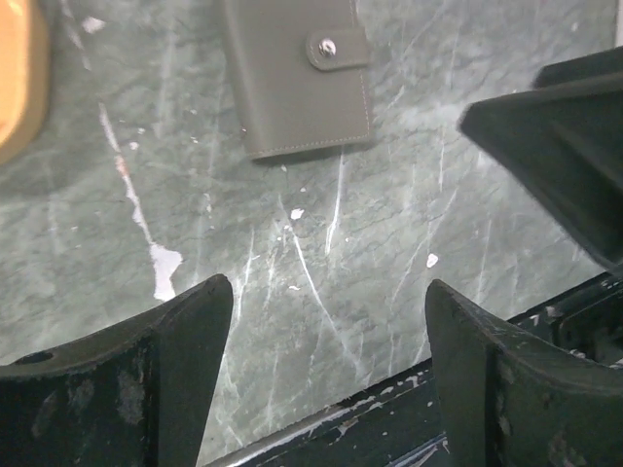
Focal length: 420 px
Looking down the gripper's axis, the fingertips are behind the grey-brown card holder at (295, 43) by 159 mm.
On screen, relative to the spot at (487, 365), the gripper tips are higher.
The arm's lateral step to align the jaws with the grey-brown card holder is 24 mm to the left.
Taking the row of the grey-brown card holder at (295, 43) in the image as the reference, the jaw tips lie below it.
